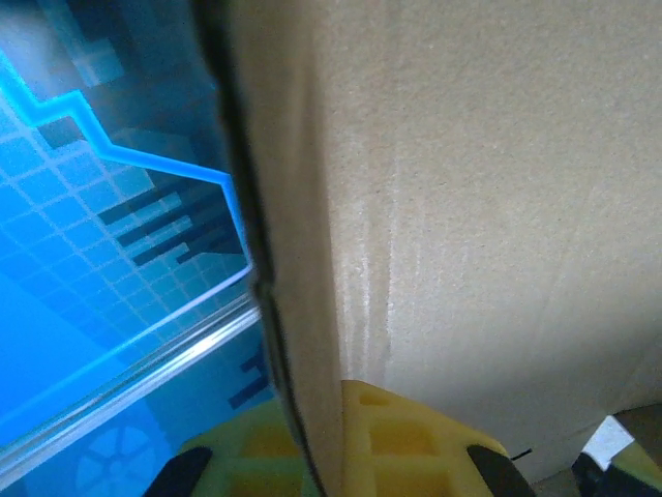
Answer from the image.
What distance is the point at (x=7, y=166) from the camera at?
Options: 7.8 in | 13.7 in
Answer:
13.7 in
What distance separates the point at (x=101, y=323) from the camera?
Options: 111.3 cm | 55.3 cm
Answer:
55.3 cm
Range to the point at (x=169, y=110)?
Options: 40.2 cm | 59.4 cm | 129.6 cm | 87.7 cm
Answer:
40.2 cm
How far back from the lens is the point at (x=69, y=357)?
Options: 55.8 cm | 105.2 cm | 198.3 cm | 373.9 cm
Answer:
55.8 cm
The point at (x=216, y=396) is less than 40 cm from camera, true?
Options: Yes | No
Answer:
No
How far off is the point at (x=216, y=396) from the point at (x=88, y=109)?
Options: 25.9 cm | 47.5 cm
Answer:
47.5 cm
